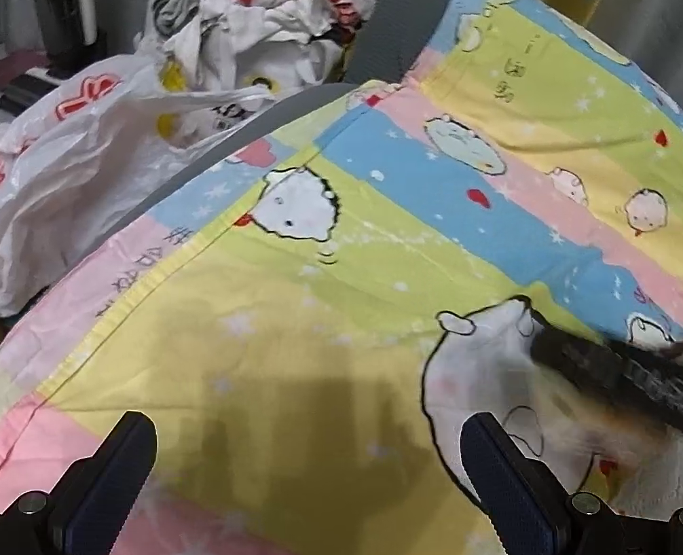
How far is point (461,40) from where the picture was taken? Approximately 448 mm
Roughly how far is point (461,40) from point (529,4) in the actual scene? Approximately 142 mm
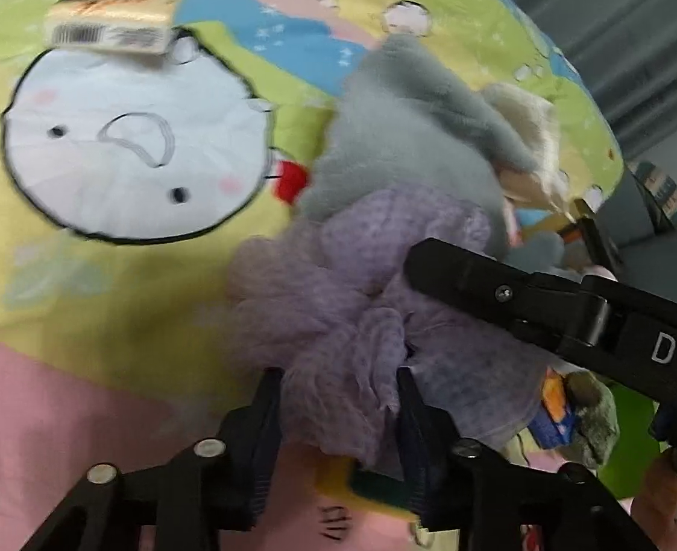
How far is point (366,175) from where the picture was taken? Approximately 149 mm
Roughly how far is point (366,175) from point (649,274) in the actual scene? Approximately 972 mm
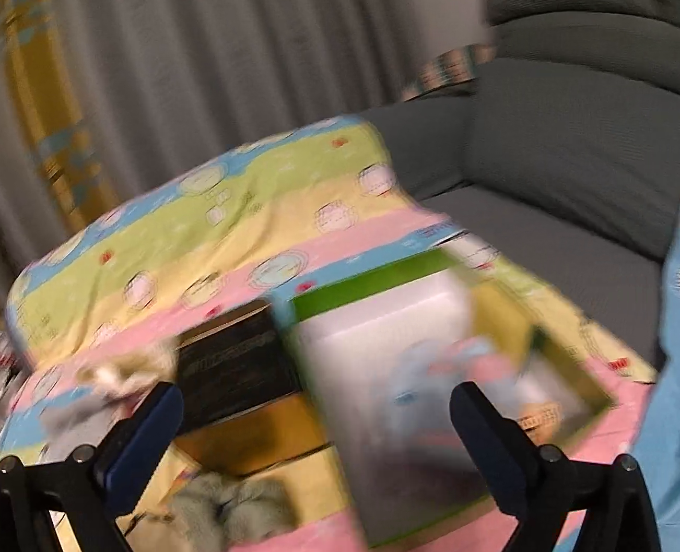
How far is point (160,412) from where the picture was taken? Approximately 81 mm
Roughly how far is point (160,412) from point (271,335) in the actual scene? Approximately 198 mm
